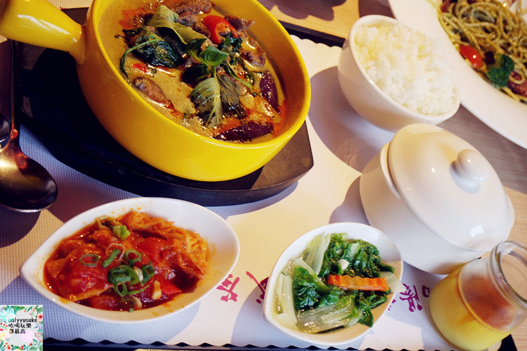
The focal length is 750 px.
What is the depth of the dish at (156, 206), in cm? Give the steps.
Edge pixels: (28, 284), (235, 232)
True span ≈ 12.7 cm
Span in pixels = √((235 − 28)² + (284 − 232)²) = 213 px
Distance from the camera = focal length × true span / span in pixels = 750 × 12.7 / 213 = 44.7 cm
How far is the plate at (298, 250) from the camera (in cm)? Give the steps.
Edge pixels: (268, 278), (401, 278)
True span ≈ 9.1 cm
Span in pixels = 401 − 268 = 133 px
Distance from the camera = focal length × true span / span in pixels = 750 × 9.1 / 133 = 51.3 cm
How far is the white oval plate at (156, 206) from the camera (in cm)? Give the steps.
Edge pixels: (30, 285), (236, 234)
True span ≈ 12.6 cm
Span in pixels = √((236 − 30)² + (285 − 234)²) = 212 px
Distance from the camera = focal length × true span / span in pixels = 750 × 12.6 / 212 = 44.6 cm
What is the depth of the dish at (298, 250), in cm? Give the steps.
Edge pixels: (268, 278), (401, 278)
True span ≈ 9.1 cm
Span in pixels = 401 − 268 = 133 px
Distance from the camera = focal length × true span / span in pixels = 750 × 9.1 / 133 = 51.3 cm
